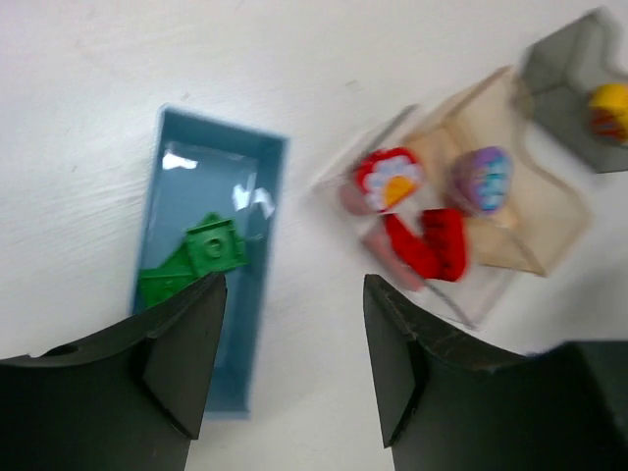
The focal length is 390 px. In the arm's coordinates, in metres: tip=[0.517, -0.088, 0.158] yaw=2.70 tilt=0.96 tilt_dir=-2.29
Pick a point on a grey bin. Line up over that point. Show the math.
Grey bin: pixel (564, 88)
Where the gripper would land: (233, 267)
Offset right in the picture: about 0.284 m
Offset up in the picture: about 0.155 m
Picture right, in the arm's axes = (cos(yaw), sin(yaw)) = (cos(2.70), sin(2.70)) = (-0.904, 0.427)
Picture up, in the arm's axes = (-sin(yaw), cos(yaw)) = (-0.427, -0.904)
Move = offset right * picture right + offset up * picture up = 0.284 * (-0.904, 0.427) + 0.155 * (-0.427, -0.904) = (-0.323, -0.019) m
Goal = tip + move = (0.517, -0.088) + (-0.323, -0.019) = (0.194, -0.107) m
Distance to move = sqrt((-0.323)^2 + (-0.019)^2) = 0.324 m
Lined up already (within 0.02 m)? 0.324 >= 0.02, so no
